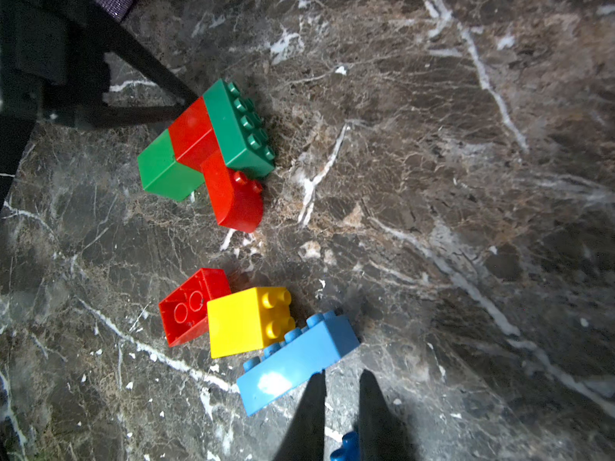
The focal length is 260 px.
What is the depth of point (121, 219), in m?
0.26
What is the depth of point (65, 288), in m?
0.28
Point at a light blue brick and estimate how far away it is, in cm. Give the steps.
Location: (296, 367)
Opposite edges: (239, 392), (350, 323)
Size in the image = sqrt((350 - 239)^2 + (392 - 323)^2) = 131 px
True size ≈ 7.1 cm
Distance = focal length * true size / size in the image = 260 * 7.1 / 131 = 14.1 cm
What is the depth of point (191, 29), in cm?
26.1
